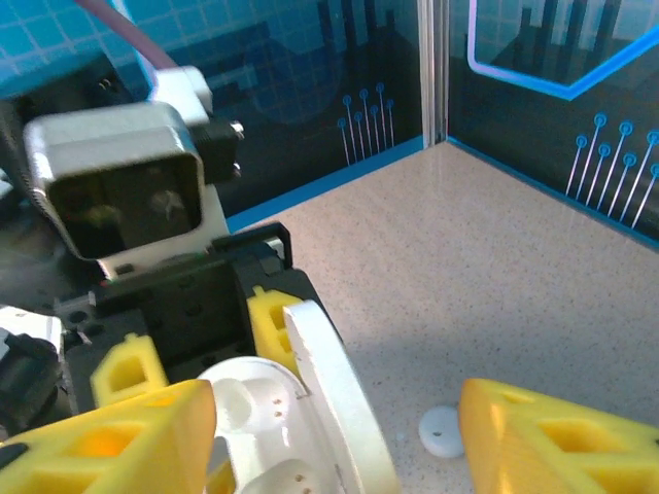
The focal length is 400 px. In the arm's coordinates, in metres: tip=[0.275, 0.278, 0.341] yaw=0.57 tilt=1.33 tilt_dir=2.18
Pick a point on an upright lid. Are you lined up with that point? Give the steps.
Upright lid: at (340, 401)
Going straight down, the gripper lands at: (336, 400)
Error right in the picture ≈ 0.001 m
Error up in the picture ≈ -0.003 m
Picture right, in the arm's axes = (cos(yaw), sin(yaw)) = (cos(0.57), sin(0.57)) = (0.842, 0.540)
Picture up, in the arm's axes = (-sin(yaw), cos(yaw)) = (-0.540, 0.842)
Move = error right * picture right + error up * picture up = 0.001 * (0.842, 0.540) + (-0.003) * (-0.540, 0.842) = (0.002, -0.002) m
New position = tip + move = (0.275, 0.278) + (0.002, -0.002) = (0.277, 0.276) m
Distance to move = sqrt(0.002^2 + (-0.002)^2) = 0.003 m
Lined up (within 0.02 m)? 0.003 < 0.02, so yes
